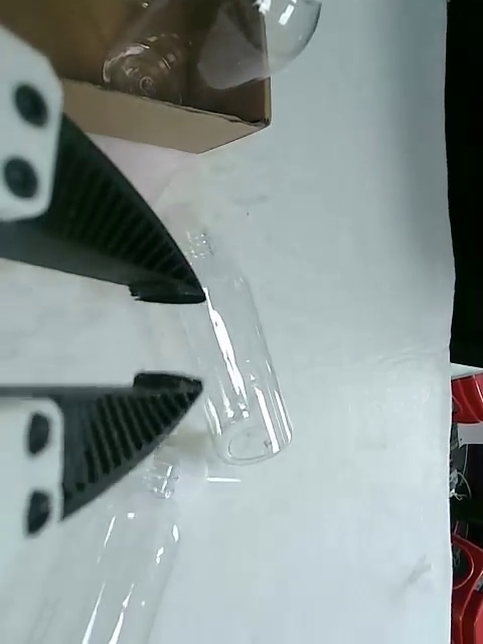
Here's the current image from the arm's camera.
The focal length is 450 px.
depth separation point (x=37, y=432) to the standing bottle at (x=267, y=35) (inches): 2.7
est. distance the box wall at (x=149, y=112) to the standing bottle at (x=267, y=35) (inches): 2.0
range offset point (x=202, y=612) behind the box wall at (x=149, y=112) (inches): 2.8
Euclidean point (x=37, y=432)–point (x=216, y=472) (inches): 7.1
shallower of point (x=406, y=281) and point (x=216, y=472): point (x=216, y=472)
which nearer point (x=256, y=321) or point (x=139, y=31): point (x=139, y=31)
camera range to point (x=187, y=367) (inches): 9.0
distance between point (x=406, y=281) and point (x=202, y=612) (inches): 10.3
